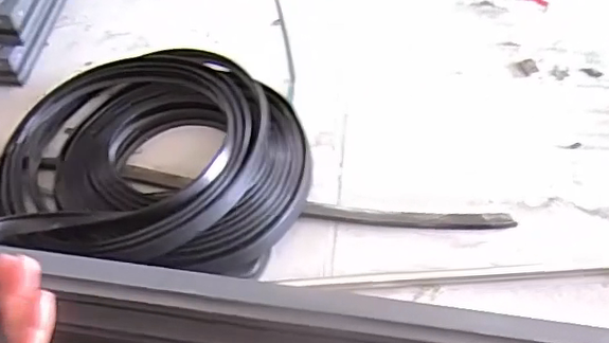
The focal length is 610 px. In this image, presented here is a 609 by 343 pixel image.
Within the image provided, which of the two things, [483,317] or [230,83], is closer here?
[483,317]

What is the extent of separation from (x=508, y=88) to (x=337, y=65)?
1.107 feet

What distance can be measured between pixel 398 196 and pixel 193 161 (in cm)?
40.2

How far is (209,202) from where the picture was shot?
0.948 metres

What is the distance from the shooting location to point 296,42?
124.7 centimetres

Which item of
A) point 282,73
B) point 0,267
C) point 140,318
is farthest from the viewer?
point 282,73

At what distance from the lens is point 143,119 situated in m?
1.090

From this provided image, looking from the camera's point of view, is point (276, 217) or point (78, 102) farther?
point (78, 102)

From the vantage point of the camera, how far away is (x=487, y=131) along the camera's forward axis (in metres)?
1.175

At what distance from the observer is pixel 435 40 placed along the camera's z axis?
128.6 cm

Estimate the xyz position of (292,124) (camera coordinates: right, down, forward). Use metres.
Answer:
(-0.021, -0.085, 1.105)

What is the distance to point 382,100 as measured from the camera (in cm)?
118.8

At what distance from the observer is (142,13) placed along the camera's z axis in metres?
1.313

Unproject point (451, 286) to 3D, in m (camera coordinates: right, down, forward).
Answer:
(0.232, 0.182, 0.976)

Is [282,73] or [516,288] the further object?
[282,73]

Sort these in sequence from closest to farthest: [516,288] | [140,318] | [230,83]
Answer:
[140,318]
[516,288]
[230,83]

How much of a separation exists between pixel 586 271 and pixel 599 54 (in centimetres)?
52.8

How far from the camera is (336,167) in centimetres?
108.5

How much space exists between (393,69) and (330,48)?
133mm

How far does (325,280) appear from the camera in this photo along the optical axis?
969 millimetres

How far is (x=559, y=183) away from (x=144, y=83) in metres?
0.791

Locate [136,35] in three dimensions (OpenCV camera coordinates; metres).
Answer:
(-0.351, -0.283, 1.267)

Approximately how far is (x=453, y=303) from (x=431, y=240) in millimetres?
113
